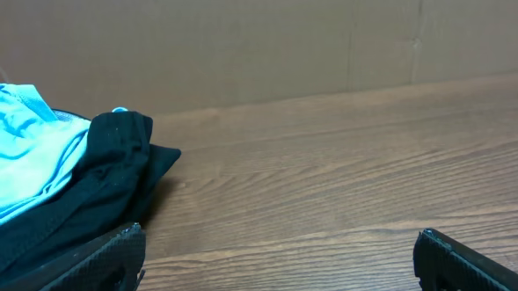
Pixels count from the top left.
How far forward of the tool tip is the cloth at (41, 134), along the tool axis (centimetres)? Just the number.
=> 20
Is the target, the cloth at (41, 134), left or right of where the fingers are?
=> left
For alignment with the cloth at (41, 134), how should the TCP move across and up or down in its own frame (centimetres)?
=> left by 25, down by 5
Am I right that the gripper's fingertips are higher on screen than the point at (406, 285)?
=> yes
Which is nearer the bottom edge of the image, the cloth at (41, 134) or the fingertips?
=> the fingertips
